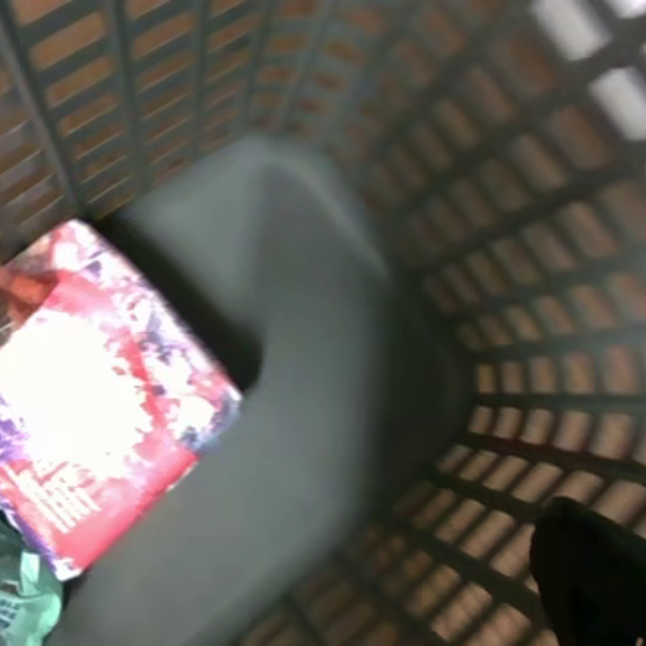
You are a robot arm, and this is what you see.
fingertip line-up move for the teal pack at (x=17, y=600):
left by 11 centimeters, down by 16 centimeters
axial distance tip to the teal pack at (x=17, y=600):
12 centimeters
